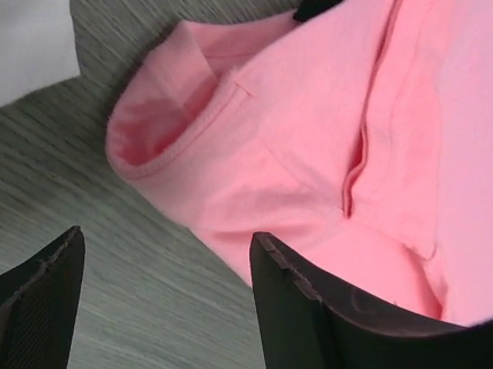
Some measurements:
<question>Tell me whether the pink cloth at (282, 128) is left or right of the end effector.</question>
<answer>Right.</answer>
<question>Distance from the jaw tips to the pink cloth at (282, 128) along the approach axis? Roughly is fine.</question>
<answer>Approximately 0.06 meters.</answer>
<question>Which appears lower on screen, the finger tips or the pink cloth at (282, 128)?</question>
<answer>The finger tips.</answer>
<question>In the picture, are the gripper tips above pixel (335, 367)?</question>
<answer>Yes.</answer>
